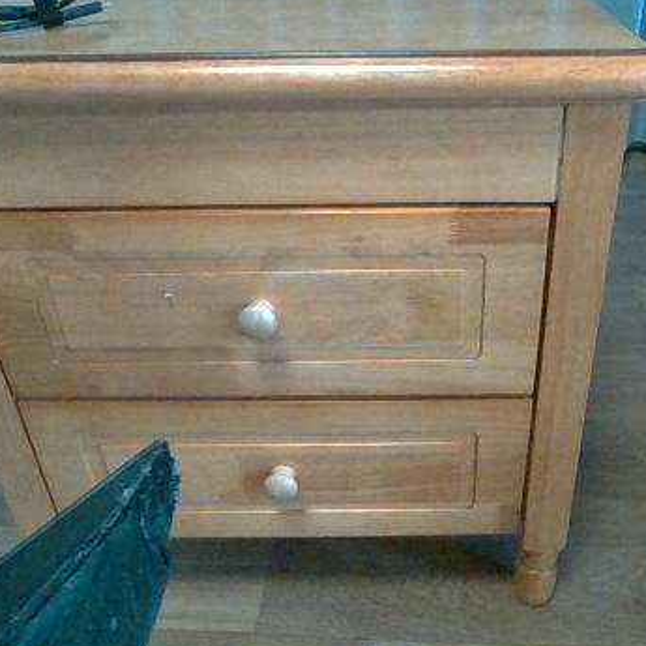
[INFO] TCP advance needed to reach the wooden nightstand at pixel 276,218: 13.3 inches
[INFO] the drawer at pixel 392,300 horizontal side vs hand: Left
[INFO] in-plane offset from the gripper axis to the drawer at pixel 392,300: Left 0.8 inches and down 7.0 inches
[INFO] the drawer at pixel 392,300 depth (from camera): 19.2 inches
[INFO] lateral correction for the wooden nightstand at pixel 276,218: Left
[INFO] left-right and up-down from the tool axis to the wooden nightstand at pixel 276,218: Left 3.5 inches and down 4.7 inches
